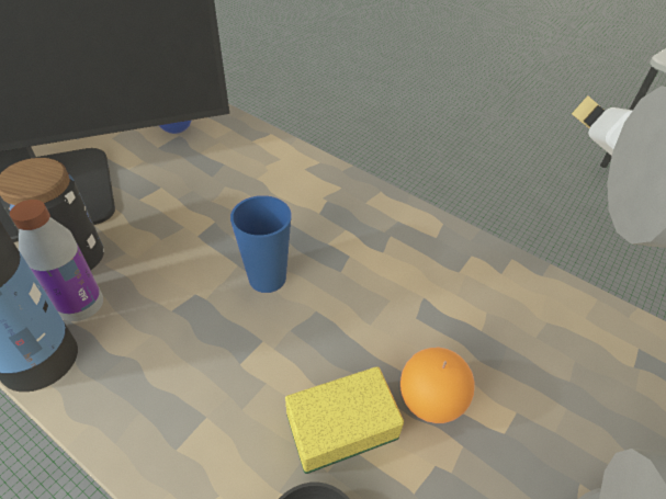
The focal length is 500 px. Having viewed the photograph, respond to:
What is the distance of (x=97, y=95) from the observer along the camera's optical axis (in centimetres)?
66.0

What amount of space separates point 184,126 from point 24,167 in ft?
0.97

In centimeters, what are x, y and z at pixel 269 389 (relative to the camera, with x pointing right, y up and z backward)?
(-6.7, -15.0, -54.5)

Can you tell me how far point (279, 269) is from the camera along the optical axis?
0.60m

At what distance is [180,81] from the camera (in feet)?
2.24

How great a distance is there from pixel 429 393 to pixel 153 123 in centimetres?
51.9

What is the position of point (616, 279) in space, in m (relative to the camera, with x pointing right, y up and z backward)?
(0.919, -0.097, -1.576)

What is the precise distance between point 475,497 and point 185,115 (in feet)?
1.97

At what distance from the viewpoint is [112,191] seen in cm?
74.3

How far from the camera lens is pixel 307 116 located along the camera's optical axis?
2.14 m

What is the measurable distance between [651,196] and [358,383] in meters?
0.32

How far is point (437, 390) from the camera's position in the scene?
0.48 meters

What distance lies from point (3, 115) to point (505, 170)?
1.70 m

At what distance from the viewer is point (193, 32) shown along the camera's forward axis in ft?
2.11

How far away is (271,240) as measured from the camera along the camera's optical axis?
1.813ft

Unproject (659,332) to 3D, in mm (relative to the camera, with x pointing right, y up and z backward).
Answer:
(408, -104, -604)

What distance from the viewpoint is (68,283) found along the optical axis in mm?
555
